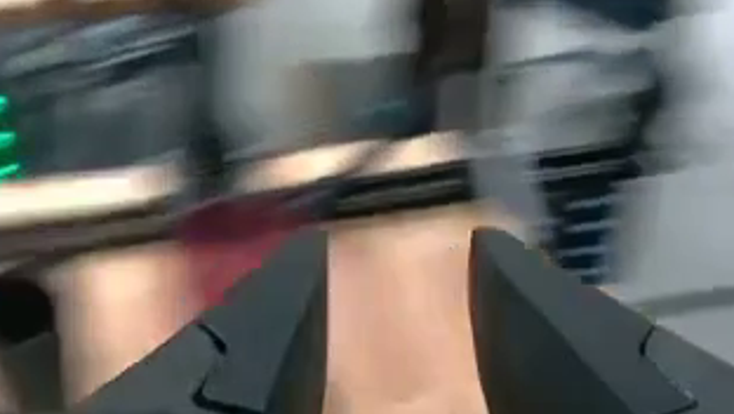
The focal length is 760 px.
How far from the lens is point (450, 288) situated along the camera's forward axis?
2.954 ft

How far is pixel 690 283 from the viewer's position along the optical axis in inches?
88.13

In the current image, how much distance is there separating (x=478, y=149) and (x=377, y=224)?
0.725 feet

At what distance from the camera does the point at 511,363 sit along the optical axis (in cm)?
8.9

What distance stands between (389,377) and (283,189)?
318mm

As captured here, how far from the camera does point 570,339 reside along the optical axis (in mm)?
74

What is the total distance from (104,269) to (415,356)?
1.302 ft

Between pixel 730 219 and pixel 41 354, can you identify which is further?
pixel 730 219

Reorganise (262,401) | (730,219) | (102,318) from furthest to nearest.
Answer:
(730,219) → (102,318) → (262,401)

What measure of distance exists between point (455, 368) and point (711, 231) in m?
1.910

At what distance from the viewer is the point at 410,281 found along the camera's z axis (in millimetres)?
913

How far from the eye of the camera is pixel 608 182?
3.534 ft

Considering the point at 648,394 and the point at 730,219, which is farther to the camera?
the point at 730,219

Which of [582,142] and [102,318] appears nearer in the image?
[102,318]

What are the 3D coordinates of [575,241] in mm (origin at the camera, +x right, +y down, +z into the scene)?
(299, 47, 1120)

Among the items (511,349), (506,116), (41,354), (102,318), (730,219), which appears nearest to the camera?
(511,349)

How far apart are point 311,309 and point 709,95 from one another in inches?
135.56

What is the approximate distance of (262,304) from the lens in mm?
81

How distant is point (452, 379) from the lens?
787 millimetres

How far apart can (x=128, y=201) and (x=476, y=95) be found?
49.7 cm

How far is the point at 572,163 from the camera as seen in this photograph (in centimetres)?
107.2

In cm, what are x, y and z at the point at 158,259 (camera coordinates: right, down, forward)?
(-25.8, 6.4, 94.5)

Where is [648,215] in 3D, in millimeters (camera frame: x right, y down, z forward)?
(908, 22, 2508)
